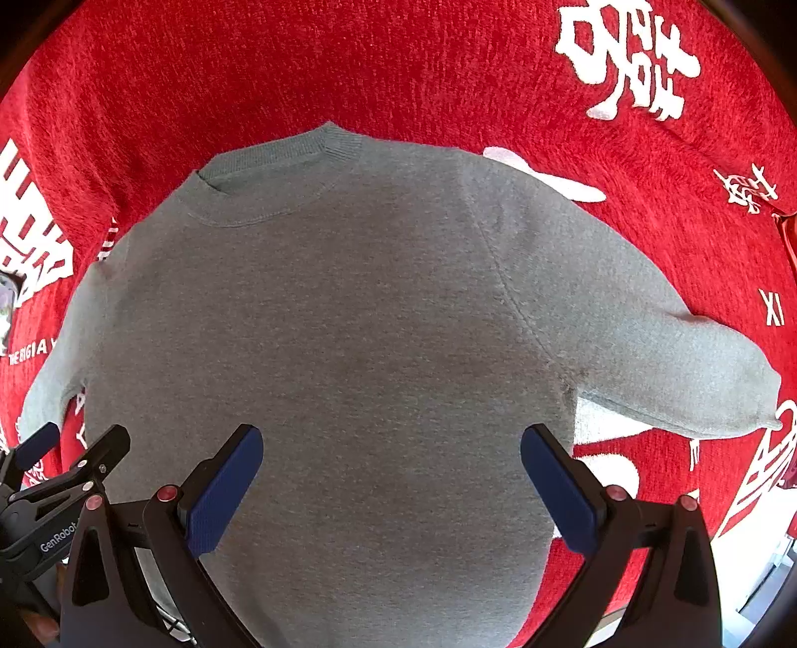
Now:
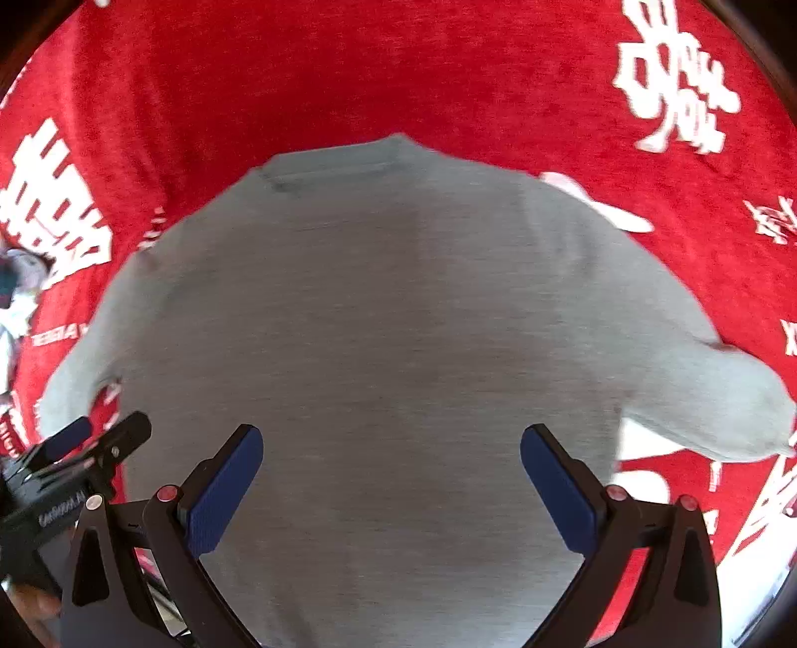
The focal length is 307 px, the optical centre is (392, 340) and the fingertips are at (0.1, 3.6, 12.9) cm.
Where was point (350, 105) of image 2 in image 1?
[280, 99]
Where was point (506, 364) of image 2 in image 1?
[440, 347]
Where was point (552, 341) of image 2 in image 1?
[490, 319]
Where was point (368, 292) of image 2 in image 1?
[298, 283]
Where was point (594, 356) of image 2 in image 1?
[538, 333]
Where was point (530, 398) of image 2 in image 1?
[469, 381]
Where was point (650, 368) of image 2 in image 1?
[608, 343]
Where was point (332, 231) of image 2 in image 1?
[263, 225]
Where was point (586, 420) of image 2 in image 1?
[533, 403]
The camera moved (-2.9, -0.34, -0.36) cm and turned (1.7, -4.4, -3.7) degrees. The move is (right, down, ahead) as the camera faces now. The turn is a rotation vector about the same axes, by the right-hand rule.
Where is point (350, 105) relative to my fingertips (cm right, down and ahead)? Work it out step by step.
Same point in image 1: (280, 99)
Lens distortion: too large to triangulate
Depth by eye ≈ 18.1 cm
Right of the camera ≈ -3.1 cm
Down from the camera ≈ -17.8 cm
Offset = (right, down, depth) - fingertips = (-3.1, -17.8, 18.1) - (0.1, 3.6, 12.9) = (-3.2, -21.4, 5.2) cm
Between the fingers? no
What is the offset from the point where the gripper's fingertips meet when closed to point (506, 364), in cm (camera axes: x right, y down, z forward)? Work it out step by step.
Same point in image 1: (440, 347)
Lens distortion: too large to triangulate
Depth by eye ≈ 18.1 cm
Right of the camera ≈ 7.1 cm
Down from the camera ≈ 1.5 cm
Offset = (right, down, depth) - fingertips = (7.1, 1.5, 18.1) - (0.1, 3.6, 12.9) = (7.0, -2.1, 5.2) cm
Between the fingers? no
